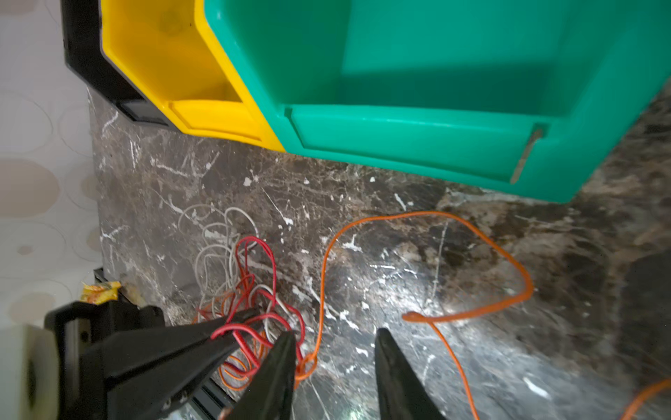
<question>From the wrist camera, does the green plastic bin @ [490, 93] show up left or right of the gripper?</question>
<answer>right</answer>
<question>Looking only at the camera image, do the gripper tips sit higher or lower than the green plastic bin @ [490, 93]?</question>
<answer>lower</answer>
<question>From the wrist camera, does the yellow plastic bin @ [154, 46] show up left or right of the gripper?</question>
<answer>left</answer>
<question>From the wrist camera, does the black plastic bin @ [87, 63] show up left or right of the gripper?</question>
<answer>left</answer>
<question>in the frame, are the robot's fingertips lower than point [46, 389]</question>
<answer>no</answer>
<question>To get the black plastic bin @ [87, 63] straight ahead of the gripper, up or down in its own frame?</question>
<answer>up</answer>
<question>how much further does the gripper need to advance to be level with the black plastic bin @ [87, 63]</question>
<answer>~18.7 cm</answer>
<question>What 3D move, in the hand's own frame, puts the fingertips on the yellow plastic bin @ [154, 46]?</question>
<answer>12.4 cm left, 10.9 cm up, 12.5 cm forward</answer>
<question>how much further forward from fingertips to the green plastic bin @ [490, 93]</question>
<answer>~5.1 cm</answer>
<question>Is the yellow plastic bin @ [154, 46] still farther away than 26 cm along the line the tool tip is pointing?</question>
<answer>no</answer>
